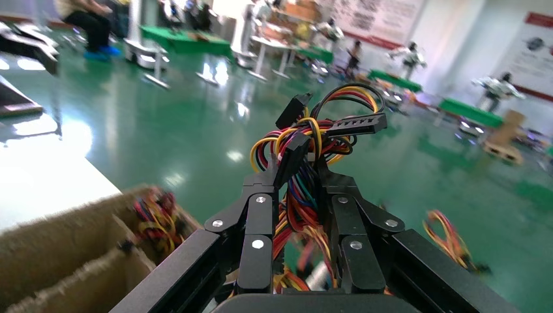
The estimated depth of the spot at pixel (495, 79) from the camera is 538cm.
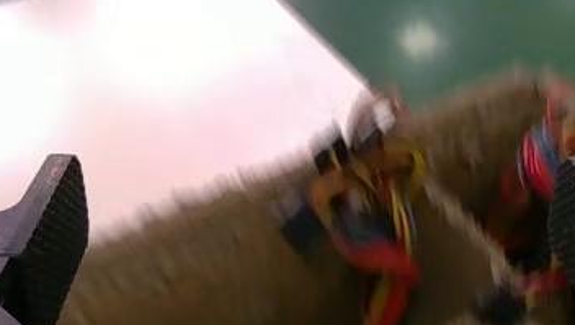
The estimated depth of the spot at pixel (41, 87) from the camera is 83cm.
